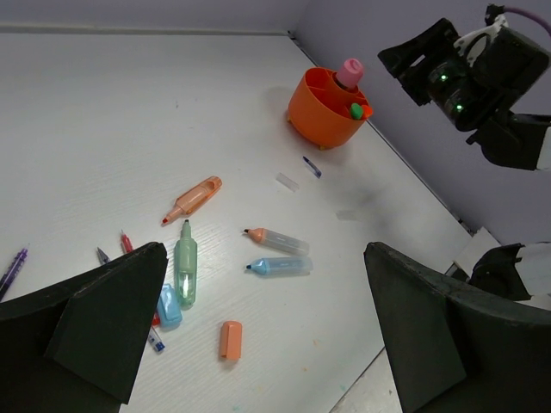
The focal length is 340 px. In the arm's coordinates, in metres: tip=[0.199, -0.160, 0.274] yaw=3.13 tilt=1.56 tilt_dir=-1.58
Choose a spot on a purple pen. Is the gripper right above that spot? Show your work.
Purple pen: pixel (18, 262)
Going straight down, the gripper lands at: (164, 374)
Error right in the image ≈ -0.163 m
Error up in the image ≈ 0.086 m
Image right, in the arm's axes = (cos(yaw), sin(yaw)) = (cos(3.13), sin(3.13)) = (-1.000, 0.012)
Image up, in the arm's axes = (-sin(yaw), cos(yaw)) = (-0.012, -1.000)
Move = error right * image right + error up * image up = -0.163 * (-1.000, 0.012) + 0.086 * (-0.012, -1.000) = (0.162, -0.088) m
Goal = tip + move = (0.199, -0.160) + (0.162, -0.088) = (0.361, -0.248) m
Length of the move = sqrt(0.162^2 + (-0.088)^2) = 0.184 m
Lined up (within 0.02 m)? 0.184 >= 0.02, so no
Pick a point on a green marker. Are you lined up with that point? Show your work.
Green marker: pixel (186, 247)
Going straight down, the gripper lands at: (164, 374)
Error right in the image ≈ -0.005 m (measured parallel to the ground, though from here the point appears right of the landing spot)
Error up in the image ≈ 0.142 m
Image right, in the arm's axes = (cos(yaw), sin(yaw)) = (cos(3.13), sin(3.13)) = (-1.000, 0.012)
Image up, in the arm's axes = (-sin(yaw), cos(yaw)) = (-0.012, -1.000)
Move = error right * image right + error up * image up = -0.005 * (-1.000, 0.012) + 0.142 * (-0.012, -1.000) = (0.003, -0.142) m
Goal = tip + move = (0.199, -0.160) + (0.003, -0.142) = (0.202, -0.302) m
Length of the move = sqrt(0.003^2 + (-0.142)^2) = 0.142 m
Lined up (within 0.02 m)? 0.142 >= 0.02, so no
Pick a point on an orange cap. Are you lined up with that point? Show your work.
Orange cap: pixel (232, 329)
Going straight down, the gripper lands at: (164, 374)
Error right in the image ≈ 0.064 m
Error up in the image ≈ 0.052 m
Image right, in the arm's axes = (cos(yaw), sin(yaw)) = (cos(3.13), sin(3.13)) = (-1.000, 0.012)
Image up, in the arm's axes = (-sin(yaw), cos(yaw)) = (-0.012, -1.000)
Move = error right * image right + error up * image up = 0.064 * (-1.000, 0.012) + 0.052 * (-0.012, -1.000) = (-0.065, -0.051) m
Goal = tip + move = (0.199, -0.160) + (-0.065, -0.051) = (0.134, -0.211) m
Length of the move = sqrt((-0.065)^2 + (-0.051)^2) = 0.083 m
Lined up (within 0.02 m)? 0.083 >= 0.02, so no
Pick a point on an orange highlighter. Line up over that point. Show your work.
Orange highlighter: pixel (200, 194)
Going straight down, the gripper lands at: (164, 374)
Error right in the image ≈ -0.001 m
Error up in the image ≈ 0.230 m
Image right, in the arm's axes = (cos(yaw), sin(yaw)) = (cos(3.13), sin(3.13)) = (-1.000, 0.012)
Image up, in the arm's axes = (-sin(yaw), cos(yaw)) = (-0.012, -1.000)
Move = error right * image right + error up * image up = -0.001 * (-1.000, 0.012) + 0.230 * (-0.012, -1.000) = (-0.002, -0.230) m
Goal = tip + move = (0.199, -0.160) + (-0.002, -0.230) = (0.197, -0.390) m
Length of the move = sqrt((-0.002)^2 + (-0.230)^2) = 0.230 m
Lined up before moving (within 0.02 m)? 0.230 >= 0.02, so no
